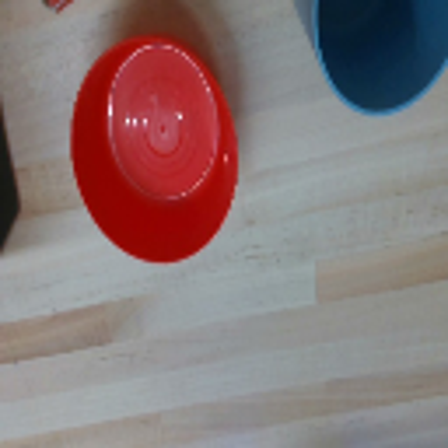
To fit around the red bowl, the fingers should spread 11.9 cm.
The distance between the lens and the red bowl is 34.2 cm.
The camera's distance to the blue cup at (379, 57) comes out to 27.1 cm.
